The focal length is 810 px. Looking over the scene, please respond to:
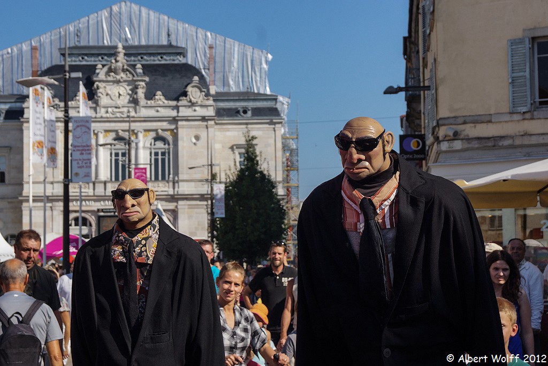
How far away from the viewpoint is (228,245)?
49938 mm

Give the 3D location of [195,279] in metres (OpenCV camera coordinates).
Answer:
(-0.51, 0.62, 5.28)

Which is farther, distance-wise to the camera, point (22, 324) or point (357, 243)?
point (22, 324)

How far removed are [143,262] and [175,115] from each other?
58578 millimetres

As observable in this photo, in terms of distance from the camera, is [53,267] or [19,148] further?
[19,148]

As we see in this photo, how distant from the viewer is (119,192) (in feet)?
17.0

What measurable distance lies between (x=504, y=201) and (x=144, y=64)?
5859 centimetres

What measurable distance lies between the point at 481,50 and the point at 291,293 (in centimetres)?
1058

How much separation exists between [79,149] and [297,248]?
19370mm

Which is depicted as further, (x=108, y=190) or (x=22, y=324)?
(x=108, y=190)

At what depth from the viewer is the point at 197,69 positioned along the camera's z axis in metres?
66.1

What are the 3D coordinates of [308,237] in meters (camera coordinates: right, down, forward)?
(0.15, 0.24, 3.62)

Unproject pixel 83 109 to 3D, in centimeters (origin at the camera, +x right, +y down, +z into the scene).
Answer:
(-605, -232, 2584)

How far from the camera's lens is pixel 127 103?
63375 mm

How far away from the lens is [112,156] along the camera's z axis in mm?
63844

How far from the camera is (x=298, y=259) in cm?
365

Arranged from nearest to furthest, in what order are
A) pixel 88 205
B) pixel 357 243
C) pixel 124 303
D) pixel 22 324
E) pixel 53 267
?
1. pixel 357 243
2. pixel 124 303
3. pixel 22 324
4. pixel 53 267
5. pixel 88 205

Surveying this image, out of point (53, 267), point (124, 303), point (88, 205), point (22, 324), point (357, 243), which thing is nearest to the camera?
point (357, 243)

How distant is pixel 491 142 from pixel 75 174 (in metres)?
11.2

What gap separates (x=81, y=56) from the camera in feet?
219

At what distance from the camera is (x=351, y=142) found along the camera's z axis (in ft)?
11.4

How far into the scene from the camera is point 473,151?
1780 centimetres

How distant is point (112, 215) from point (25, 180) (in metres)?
7.47
